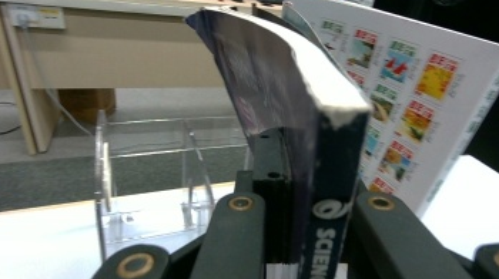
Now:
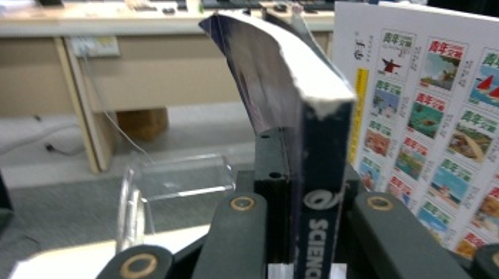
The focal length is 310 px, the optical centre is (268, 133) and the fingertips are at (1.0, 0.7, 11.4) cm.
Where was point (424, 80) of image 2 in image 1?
[350, 60]
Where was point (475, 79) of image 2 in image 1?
[384, 60]
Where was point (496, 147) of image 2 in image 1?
[396, 111]
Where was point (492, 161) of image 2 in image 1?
[393, 121]
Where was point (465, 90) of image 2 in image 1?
[377, 68]
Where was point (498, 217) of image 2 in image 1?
[394, 162]
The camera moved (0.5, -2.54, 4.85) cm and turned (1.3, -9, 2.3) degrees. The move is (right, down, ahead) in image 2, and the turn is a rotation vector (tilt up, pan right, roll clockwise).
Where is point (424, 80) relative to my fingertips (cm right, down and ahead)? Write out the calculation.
Match in image 1: (350, 60)
Lens distortion: small
Without the rotation = (350, 60) rotated by (-1.3, 9, -2.3) degrees = (401, 59)
Disparity in x = 401 − 424 = -23 px
Pixels from centre = 401 − 268 = 133 px
Depth = (focal length × move right − pixels from centre × move ahead) ÷ disparity = (310 × 0.5 − 133 × 4.85) ÷ (-23) = (155 − 645.05) ÷ (-23) = -490.05 ÷ (-23) = 21.3 cm
Right of the camera = (x − centre x) × depth ÷ focal length = (424 − 268) × 21.3 ÷ 310 = 10.7 cm
Down from the camera = (y − centre y) × depth ÷ focal length = (80 − 133) × 21.3 ÷ 310 = -3.6 cm
Offset = (right, down, depth) − fingertips = (10.7, -3.6, 21.3) − (1.0, 0.7, 11.4) = (9.7, -4.3, 9.9) cm
Between the fingers? no
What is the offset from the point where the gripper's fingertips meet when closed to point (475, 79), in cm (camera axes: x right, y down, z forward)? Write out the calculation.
Match in image 1: (384, 60)
Lens distortion: small
Without the rotation = (384, 60) rotated by (-1.3, 9, -2.3) degrees = (439, 56)
Disparity in x = 439 − 475 = -36 px
Pixels from centre = 439 − 268 = 171 px
Depth = (focal length × move right − pixels from centre × move ahead) ÷ disparity = (310 × 0.5 − 171 × 4.85) ÷ (-36) = (155 − 829.35) ÷ (-36) = -674.35 ÷ (-36) = 18.7 cm
Right of the camera = (x − centre x) × depth ÷ focal length = (475 − 268) × 18.7 ÷ 310 = 12.5 cm
Down from the camera = (y − centre y) × depth ÷ focal length = (79 − 133) × 18.7 ÷ 310 = -3.3 cm
Offset = (right, down, depth) − fingertips = (12.5, -3.3, 18.7) − (1.0, 0.7, 11.4) = (11.5, -4.0, 7.3) cm
Between the fingers? no
